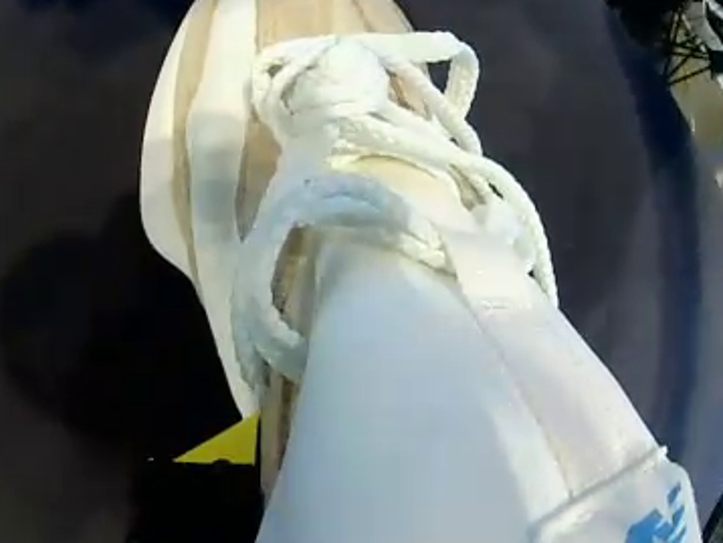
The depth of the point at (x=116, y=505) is 18.4 cm.
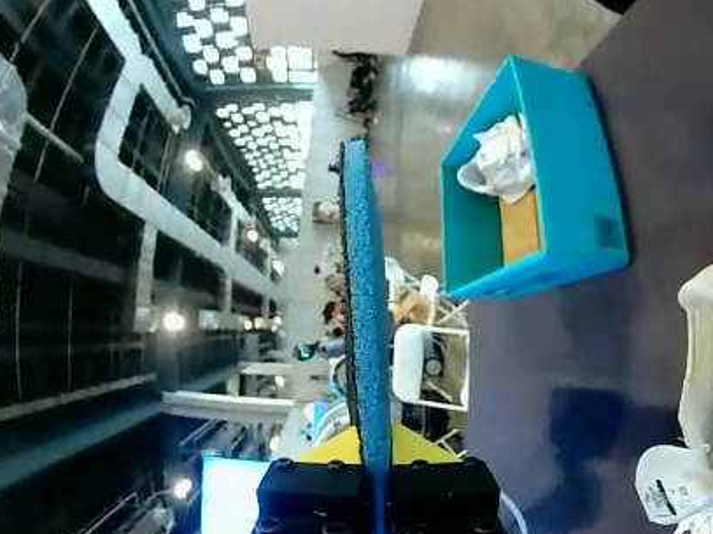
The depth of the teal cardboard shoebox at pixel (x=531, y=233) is 62.7 cm.
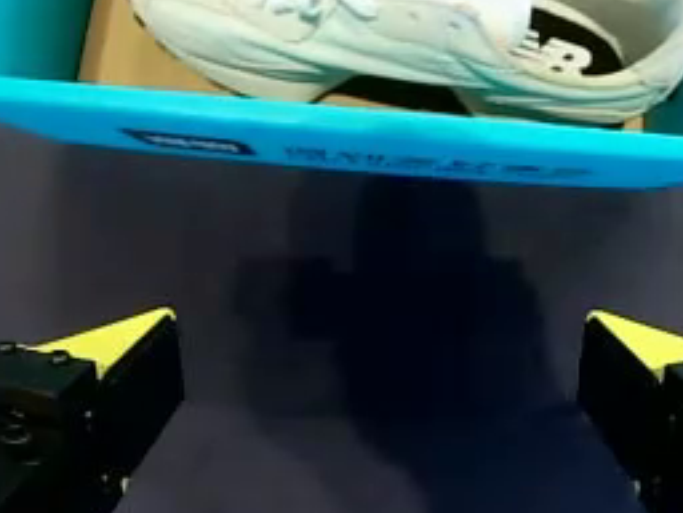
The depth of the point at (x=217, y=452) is 32.4 cm.
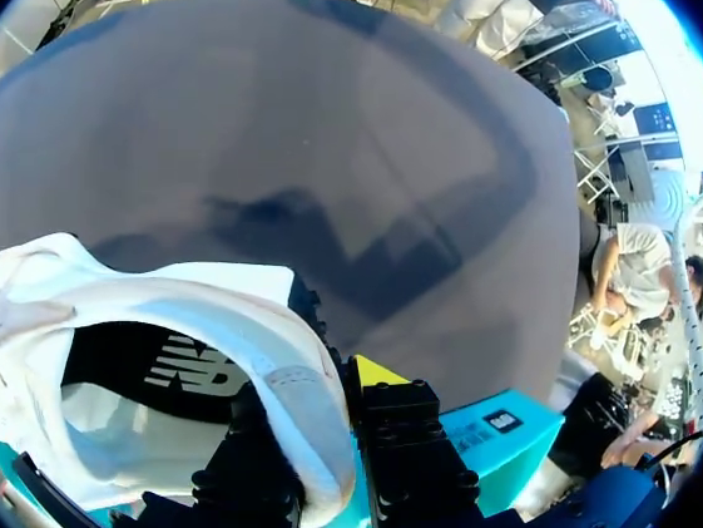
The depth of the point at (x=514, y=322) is 39.0 cm.
